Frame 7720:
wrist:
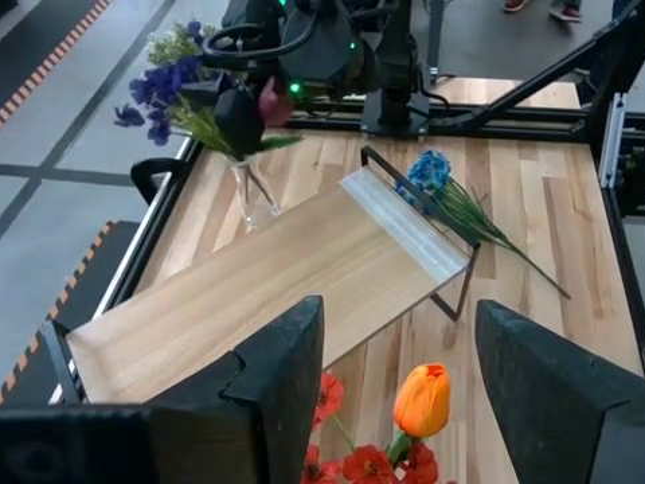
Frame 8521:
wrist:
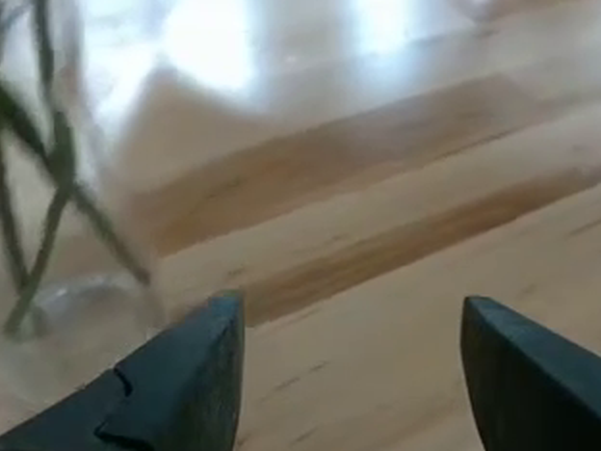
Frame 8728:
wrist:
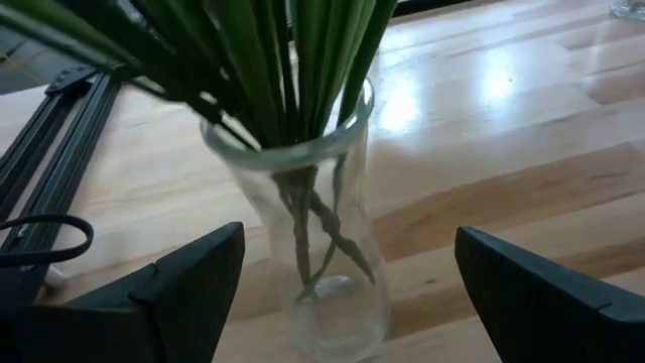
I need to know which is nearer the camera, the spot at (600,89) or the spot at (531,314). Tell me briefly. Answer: Looks like the spot at (531,314).
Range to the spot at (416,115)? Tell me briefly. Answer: Around 1.0 ft.
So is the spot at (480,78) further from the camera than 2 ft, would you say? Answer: No
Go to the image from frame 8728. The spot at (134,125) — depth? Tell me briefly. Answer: Depth: 1.2 ft.
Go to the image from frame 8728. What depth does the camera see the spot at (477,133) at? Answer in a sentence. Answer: Its depth is about 0.9 ft.
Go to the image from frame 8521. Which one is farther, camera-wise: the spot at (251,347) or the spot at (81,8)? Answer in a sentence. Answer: The more distant is the spot at (81,8).
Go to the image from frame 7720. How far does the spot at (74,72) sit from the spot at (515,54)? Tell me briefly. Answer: 8.2 ft
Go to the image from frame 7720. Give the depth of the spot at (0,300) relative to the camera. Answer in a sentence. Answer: The camera is 5.7 ft from the spot at (0,300).
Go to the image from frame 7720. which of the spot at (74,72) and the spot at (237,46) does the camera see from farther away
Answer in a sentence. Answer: The spot at (74,72), it's more distant.
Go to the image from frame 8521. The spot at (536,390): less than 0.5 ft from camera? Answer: Yes
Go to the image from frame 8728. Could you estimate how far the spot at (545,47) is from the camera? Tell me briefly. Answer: Maybe 1.2 ft.
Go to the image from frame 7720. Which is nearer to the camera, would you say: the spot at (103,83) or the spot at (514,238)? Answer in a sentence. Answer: That's the spot at (514,238).
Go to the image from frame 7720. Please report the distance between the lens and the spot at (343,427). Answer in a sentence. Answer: The spot at (343,427) sits about 1.8 ft away.
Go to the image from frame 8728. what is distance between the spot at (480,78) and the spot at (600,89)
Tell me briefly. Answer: About 0.3 ft apart.
